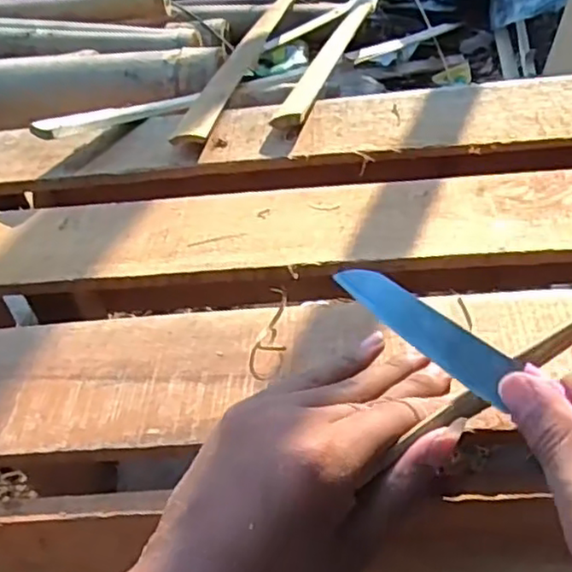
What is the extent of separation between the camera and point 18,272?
0.42 meters

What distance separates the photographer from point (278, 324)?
35.5cm

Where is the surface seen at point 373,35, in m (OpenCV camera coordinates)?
(0.157, -0.451, 1.187)

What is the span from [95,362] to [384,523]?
17.6 cm

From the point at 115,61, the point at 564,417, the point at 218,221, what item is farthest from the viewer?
the point at 115,61

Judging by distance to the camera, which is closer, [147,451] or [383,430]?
[383,430]

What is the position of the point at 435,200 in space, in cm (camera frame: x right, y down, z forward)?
(9.8, -5.6, 43.1)

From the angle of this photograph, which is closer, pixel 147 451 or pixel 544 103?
pixel 147 451

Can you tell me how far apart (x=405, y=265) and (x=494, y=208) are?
2.99 inches

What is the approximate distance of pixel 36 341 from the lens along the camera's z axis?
14.47 inches

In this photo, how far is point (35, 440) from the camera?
319mm

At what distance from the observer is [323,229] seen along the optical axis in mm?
421

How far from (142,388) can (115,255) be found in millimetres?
123

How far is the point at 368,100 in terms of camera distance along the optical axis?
1.741ft

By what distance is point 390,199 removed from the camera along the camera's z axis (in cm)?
43.6

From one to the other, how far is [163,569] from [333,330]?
0.14 meters

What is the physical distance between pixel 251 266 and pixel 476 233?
0.14 m

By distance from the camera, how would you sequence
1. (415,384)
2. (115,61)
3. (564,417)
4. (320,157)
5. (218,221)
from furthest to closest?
(115,61)
(320,157)
(218,221)
(415,384)
(564,417)

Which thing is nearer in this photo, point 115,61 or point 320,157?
point 320,157

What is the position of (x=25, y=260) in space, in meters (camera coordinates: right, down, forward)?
(-0.170, -0.016, 0.433)

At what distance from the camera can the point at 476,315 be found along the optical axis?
0.34 meters

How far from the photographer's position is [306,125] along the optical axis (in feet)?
1.68

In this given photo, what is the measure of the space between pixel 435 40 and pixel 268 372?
3.121 ft
